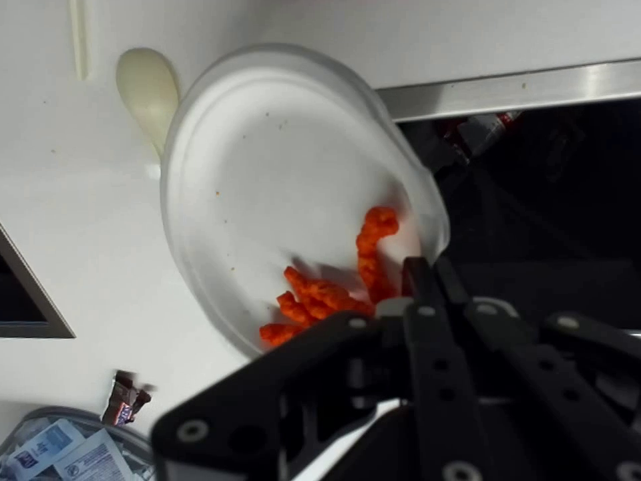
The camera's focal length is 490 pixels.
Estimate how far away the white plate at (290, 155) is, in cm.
19.0
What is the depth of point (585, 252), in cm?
28.5
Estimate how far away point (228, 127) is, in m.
0.193
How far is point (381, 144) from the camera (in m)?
0.168
